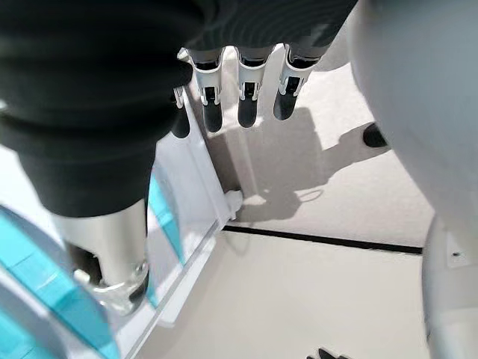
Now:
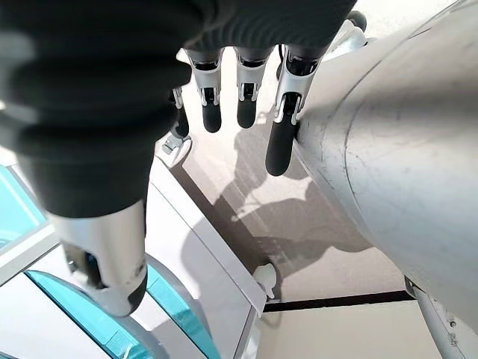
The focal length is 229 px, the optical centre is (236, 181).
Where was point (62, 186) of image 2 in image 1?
on the gripper
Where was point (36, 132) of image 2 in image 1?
on the gripper
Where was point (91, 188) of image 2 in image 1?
on the gripper
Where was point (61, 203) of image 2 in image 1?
on the gripper
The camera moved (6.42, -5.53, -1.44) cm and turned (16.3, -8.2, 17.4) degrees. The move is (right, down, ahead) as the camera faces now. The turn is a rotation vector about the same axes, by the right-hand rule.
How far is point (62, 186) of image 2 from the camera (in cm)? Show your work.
Match in image 1: it moves with the camera, so can't triangulate
Depth by eye: about 4.6 cm
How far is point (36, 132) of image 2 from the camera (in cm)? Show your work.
Match in image 1: it moves with the camera, so can't triangulate
Depth by eye: about 4.0 cm
